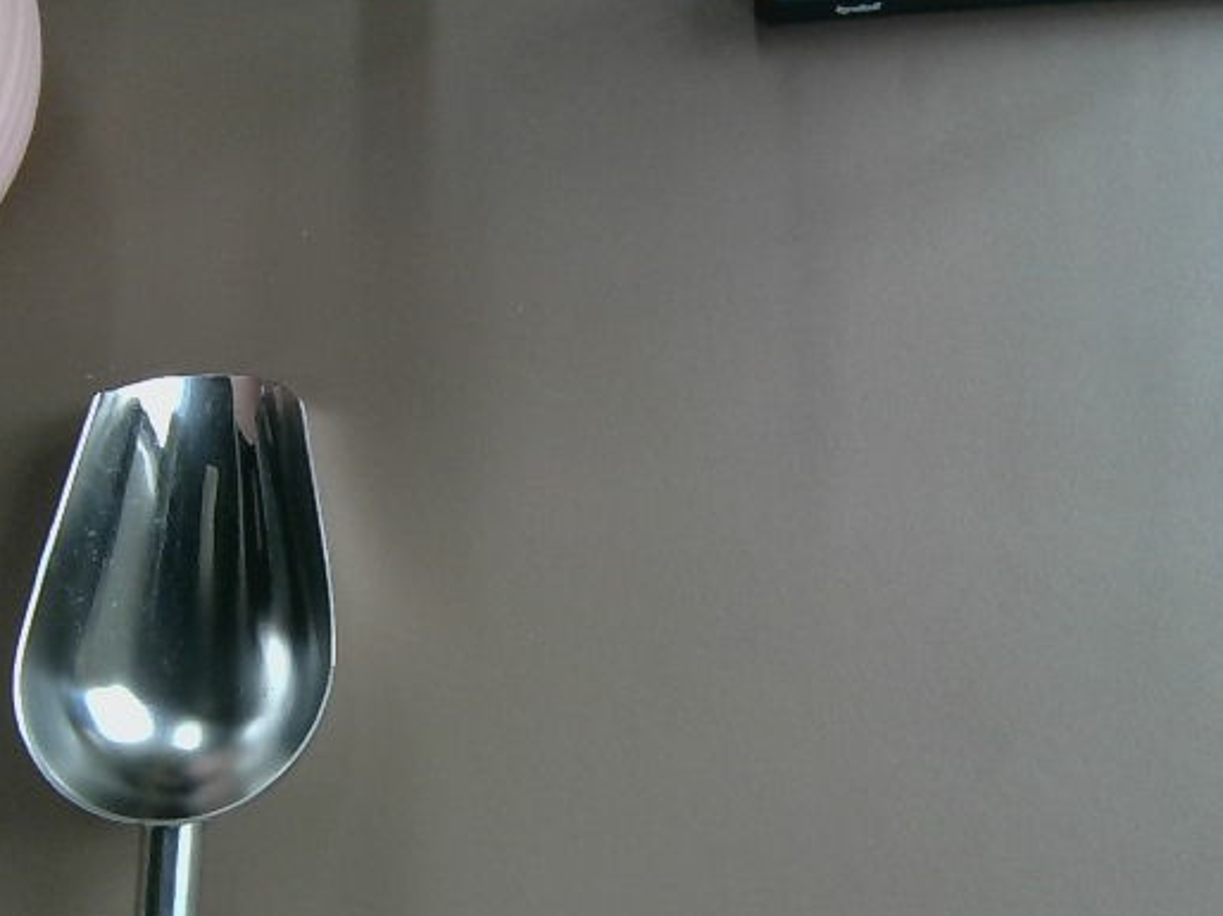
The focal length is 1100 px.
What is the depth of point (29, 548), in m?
0.382
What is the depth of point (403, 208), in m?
0.391
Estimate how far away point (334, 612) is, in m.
0.345
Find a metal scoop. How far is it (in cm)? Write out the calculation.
Position in the image: (174, 660)
Opposite edges: (15, 681), (293, 757)
Size in pixels = √((293 − 15)² + (757 − 681)²) = 288 px
Physical size ≈ 8.9 cm
Distance from the camera = focal length × physical size ÷ size in pixels = 1100 × 8.9 ÷ 288 = 34.0 cm
